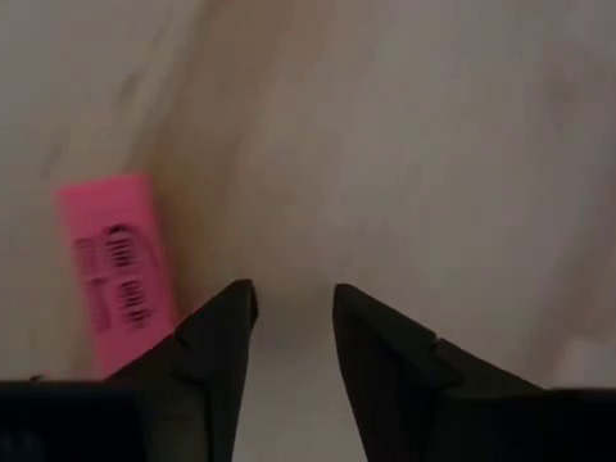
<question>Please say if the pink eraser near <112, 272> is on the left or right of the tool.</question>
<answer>Left.</answer>
